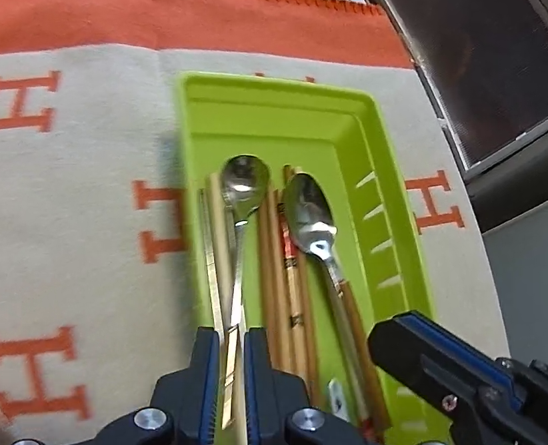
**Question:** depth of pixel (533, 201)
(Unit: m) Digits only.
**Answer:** 0.608

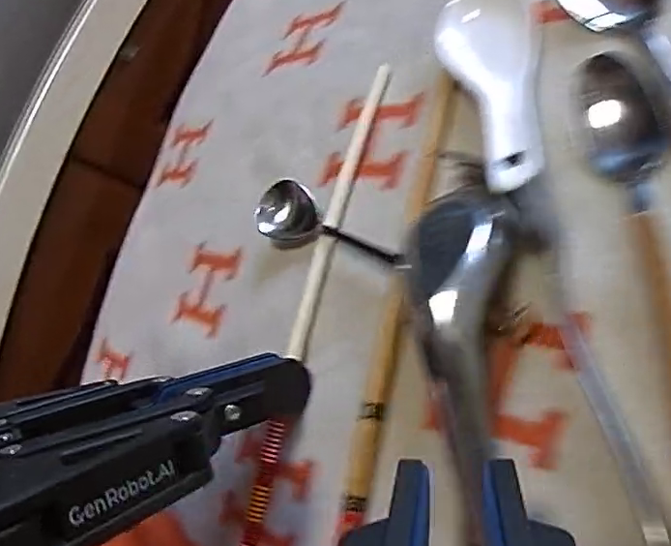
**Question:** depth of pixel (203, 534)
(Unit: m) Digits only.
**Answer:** 0.228

